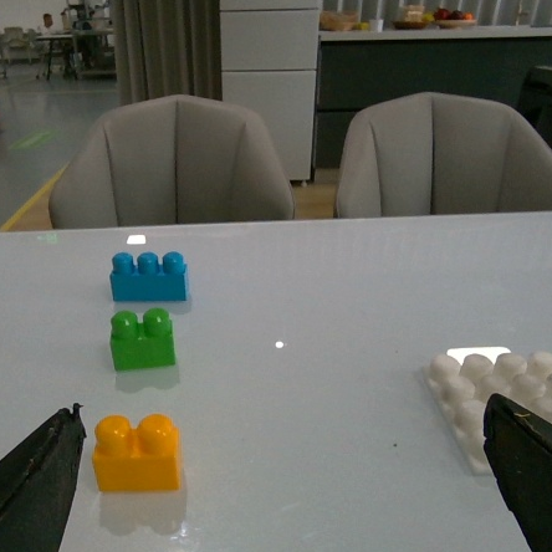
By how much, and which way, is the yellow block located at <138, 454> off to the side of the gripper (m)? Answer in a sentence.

The lateral offset of the yellow block located at <138, 454> from the gripper fingertips is 0.072 meters left.

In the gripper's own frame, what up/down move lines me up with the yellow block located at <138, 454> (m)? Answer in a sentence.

The gripper's vertical error to the yellow block located at <138, 454>, expressed in its own frame, is 0.216 meters down.

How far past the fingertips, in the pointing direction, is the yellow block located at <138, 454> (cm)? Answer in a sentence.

The forward offset of the yellow block located at <138, 454> from the gripper's fingertips along the gripper's axis is 18.2 centimeters.

